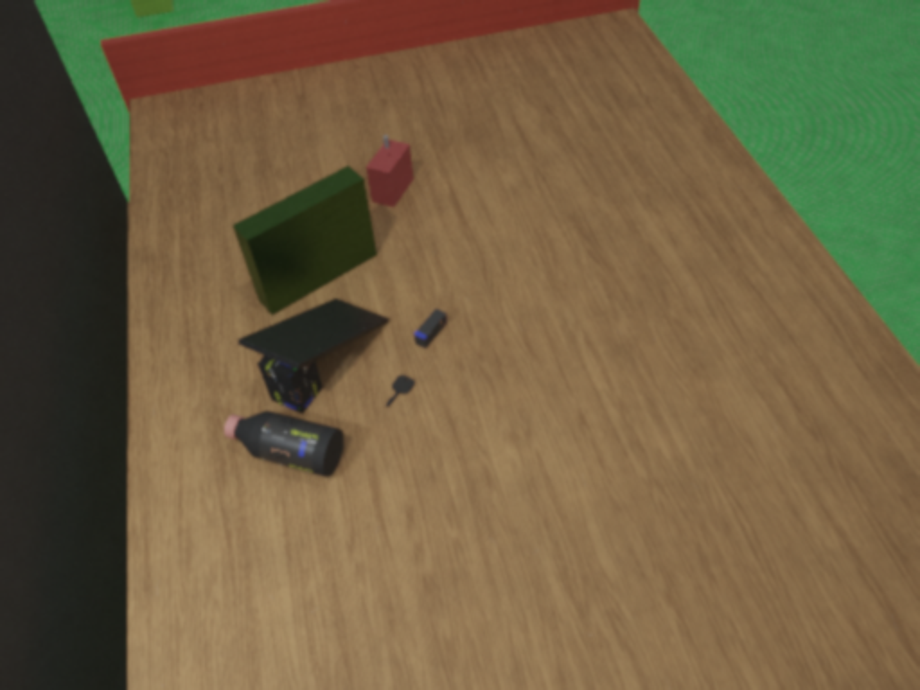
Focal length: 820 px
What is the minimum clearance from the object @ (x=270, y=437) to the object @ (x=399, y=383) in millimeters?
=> About 78 millimeters.
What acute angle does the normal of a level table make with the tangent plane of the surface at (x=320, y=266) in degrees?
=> About 0°.
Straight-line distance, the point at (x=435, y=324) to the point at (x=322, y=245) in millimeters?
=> About 203 millimeters.
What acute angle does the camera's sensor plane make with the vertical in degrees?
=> About 50°.
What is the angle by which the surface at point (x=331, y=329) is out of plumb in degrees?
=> About 60°.
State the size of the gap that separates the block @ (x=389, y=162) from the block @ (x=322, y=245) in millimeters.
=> About 89 millimeters.
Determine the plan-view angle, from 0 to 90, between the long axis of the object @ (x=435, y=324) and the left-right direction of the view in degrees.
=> About 57°.
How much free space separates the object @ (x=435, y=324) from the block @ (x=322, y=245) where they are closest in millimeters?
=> About 163 millimeters.
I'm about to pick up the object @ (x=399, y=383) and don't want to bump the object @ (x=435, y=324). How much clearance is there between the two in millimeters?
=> About 54 millimeters.
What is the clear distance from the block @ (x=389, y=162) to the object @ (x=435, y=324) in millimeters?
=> About 254 millimeters.
